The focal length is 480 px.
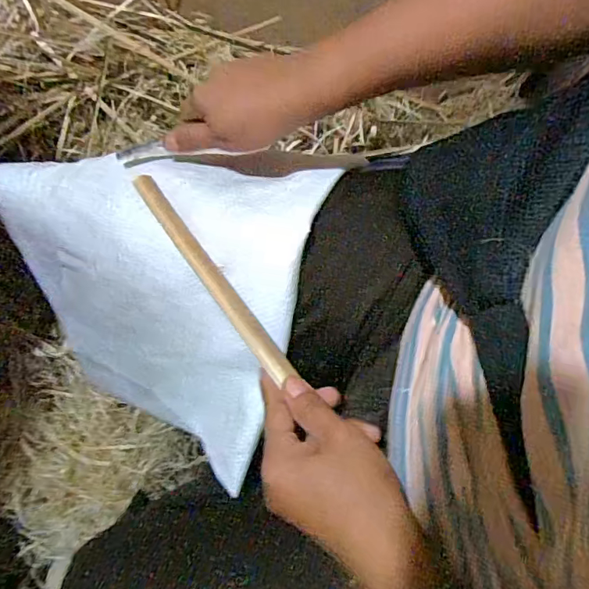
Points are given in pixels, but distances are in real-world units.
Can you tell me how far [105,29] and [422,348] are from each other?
1.669 ft

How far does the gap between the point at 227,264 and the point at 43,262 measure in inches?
8.49

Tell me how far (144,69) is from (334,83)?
0.365 meters

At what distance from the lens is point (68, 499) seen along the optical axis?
1.784 ft

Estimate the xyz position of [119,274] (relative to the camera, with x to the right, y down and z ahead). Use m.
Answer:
(-0.150, -0.017, 0.409)

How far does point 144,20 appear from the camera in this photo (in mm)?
604

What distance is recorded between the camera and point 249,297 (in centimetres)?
36.9

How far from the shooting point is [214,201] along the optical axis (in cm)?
38.5

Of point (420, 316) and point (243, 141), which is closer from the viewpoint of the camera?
point (420, 316)

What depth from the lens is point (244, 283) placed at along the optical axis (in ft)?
1.218

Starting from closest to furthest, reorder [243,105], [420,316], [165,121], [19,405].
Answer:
[420,316] → [243,105] → [19,405] → [165,121]

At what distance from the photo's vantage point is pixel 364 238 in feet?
1.178

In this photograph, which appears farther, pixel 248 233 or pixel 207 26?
pixel 207 26

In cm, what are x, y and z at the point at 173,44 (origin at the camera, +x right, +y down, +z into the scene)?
(-15.6, -32.3, 61.9)

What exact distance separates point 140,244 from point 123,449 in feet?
1.045

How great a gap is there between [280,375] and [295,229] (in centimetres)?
11.4

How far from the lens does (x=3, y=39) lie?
546 mm

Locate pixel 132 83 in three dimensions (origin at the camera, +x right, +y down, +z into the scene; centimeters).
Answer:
(-20.4, -26.5, 60.1)

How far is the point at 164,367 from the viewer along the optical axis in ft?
1.452

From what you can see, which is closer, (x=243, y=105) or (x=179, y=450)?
(x=243, y=105)

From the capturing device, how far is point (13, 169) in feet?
1.466

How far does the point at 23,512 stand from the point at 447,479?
0.483 m

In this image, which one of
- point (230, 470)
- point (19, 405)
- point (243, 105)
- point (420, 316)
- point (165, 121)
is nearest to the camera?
point (420, 316)
